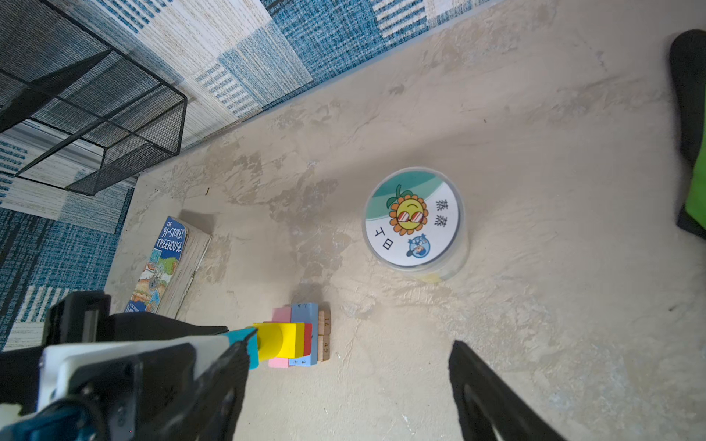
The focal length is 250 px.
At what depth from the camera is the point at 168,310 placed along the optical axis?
416mm

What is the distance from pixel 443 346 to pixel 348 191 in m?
0.20

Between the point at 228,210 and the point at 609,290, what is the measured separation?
1.652 ft

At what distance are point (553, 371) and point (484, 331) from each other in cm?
5.3

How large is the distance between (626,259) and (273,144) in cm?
46.8

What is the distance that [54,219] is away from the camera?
0.59 meters

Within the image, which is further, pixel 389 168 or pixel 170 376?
pixel 389 168

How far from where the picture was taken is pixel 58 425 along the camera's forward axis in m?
0.08

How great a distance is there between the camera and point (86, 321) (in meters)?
0.14

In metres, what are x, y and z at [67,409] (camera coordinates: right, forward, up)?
(-0.097, 0.085, -0.061)

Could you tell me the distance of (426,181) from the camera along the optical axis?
202 millimetres

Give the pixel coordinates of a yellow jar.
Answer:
(414, 219)

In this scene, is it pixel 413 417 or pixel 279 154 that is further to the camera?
pixel 279 154

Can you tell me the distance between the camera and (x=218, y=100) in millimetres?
508

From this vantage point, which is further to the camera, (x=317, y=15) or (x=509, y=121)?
(x=317, y=15)

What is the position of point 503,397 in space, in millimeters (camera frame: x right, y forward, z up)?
(42, 67, -46)

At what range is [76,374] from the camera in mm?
89

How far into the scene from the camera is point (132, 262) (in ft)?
1.83
